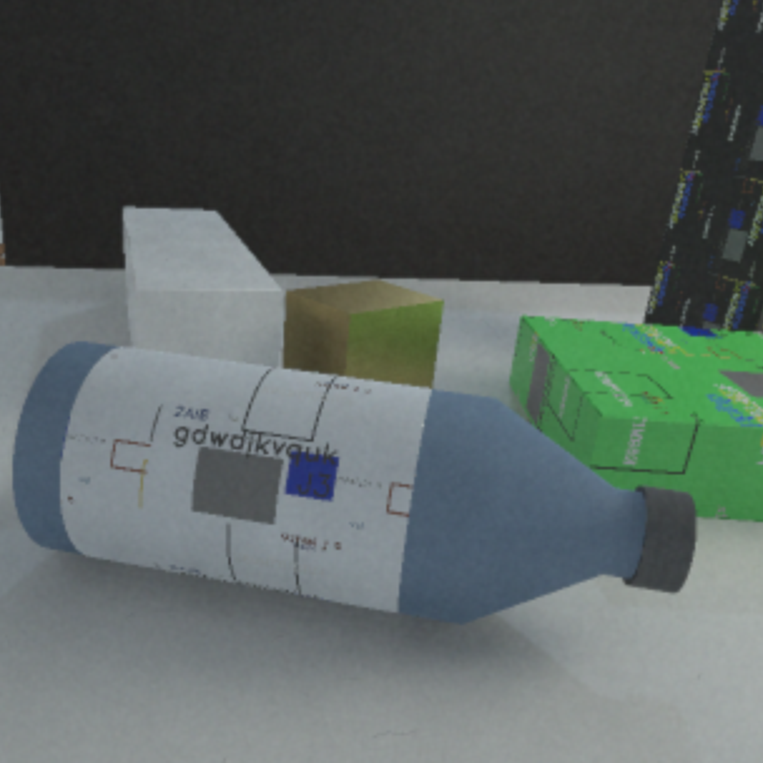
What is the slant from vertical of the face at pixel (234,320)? 0°
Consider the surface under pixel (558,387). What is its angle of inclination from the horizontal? 89°
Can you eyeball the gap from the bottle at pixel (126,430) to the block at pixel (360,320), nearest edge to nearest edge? 8.9 cm
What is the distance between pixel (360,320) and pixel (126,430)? 16.1 cm
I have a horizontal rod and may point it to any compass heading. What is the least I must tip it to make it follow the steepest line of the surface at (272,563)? 72°
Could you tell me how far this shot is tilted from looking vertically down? 71°
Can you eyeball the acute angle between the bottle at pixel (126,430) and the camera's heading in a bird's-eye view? 84°
